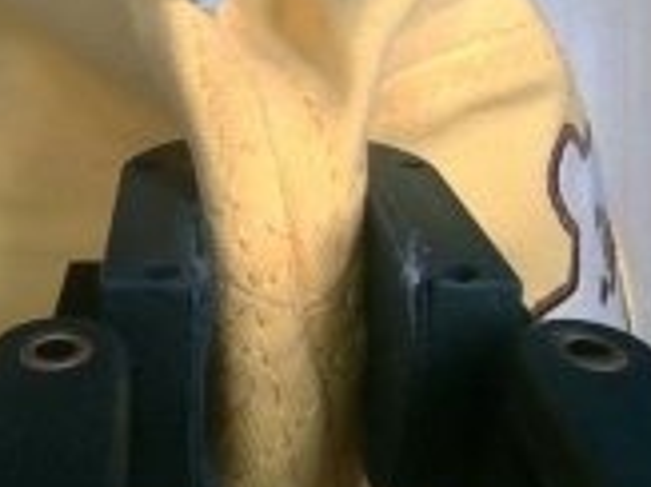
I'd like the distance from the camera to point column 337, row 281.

That's 92 millimeters.

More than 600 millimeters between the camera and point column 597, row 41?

no

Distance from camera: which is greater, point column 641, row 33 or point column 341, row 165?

The more distant is point column 641, row 33.

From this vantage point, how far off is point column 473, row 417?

Roughly 85 millimeters.

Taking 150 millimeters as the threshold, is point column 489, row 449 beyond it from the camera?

no

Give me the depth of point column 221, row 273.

Maybe 86 millimeters.

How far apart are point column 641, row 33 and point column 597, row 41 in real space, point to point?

About 25 millimeters, straight-line.

